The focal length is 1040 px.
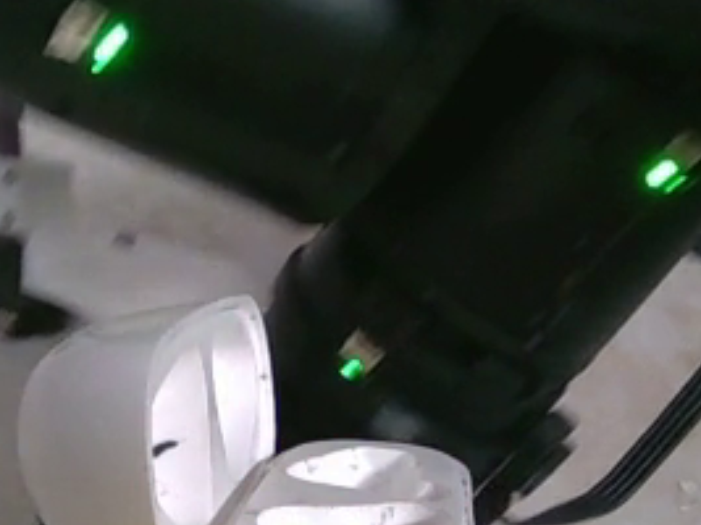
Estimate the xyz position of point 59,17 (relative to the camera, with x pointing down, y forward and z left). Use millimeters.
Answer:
(-31, 134, 37)

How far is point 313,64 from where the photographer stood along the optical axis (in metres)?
0.144

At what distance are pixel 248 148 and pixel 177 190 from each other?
0.351 metres

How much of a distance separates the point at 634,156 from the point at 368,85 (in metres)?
0.042

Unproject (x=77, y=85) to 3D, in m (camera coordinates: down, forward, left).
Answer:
(-0.024, 0.140, 0.037)

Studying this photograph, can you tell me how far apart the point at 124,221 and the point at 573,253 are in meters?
0.334

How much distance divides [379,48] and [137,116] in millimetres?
35

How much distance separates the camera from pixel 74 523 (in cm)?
8.0

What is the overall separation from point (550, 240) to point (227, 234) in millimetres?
325

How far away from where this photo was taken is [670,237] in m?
0.166

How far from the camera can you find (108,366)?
79mm

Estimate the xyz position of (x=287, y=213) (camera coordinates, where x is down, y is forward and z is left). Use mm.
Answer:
(-7, 160, 10)

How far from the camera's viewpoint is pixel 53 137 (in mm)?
506

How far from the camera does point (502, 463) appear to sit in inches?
7.66

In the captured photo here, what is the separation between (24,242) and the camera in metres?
0.235

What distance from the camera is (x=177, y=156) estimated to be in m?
0.150

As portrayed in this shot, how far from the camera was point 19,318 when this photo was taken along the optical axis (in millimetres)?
238

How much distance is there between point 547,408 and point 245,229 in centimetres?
30.7
